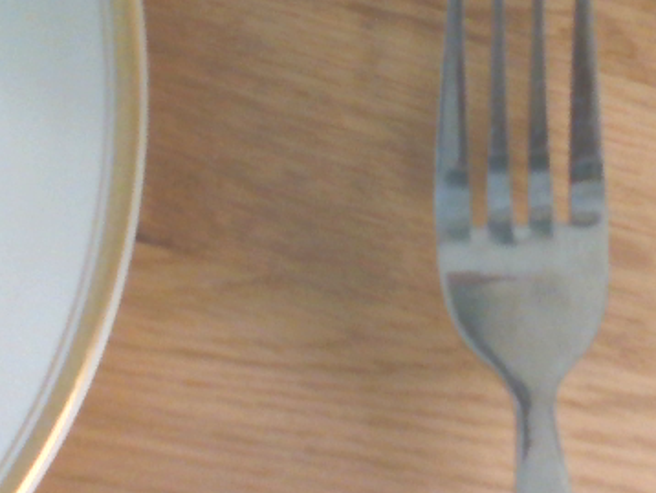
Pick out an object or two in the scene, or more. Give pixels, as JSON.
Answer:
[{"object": "fork", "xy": [519, 228]}]

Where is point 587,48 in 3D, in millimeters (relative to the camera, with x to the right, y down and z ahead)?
(43, -33, 185)

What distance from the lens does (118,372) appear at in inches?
7.81

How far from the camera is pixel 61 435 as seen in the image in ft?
0.589

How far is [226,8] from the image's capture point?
0.635ft

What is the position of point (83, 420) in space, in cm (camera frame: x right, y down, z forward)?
(-4.3, 3.1, 19.9)

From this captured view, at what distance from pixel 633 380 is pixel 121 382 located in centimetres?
8.9

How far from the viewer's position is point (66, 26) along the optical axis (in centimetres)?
17.5

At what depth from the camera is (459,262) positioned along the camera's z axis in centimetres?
17.0

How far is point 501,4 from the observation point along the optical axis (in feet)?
0.618

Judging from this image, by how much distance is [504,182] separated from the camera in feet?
0.575

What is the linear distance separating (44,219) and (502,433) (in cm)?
8.6

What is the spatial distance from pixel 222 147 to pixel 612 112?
2.66 inches

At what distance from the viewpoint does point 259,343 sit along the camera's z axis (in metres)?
0.196
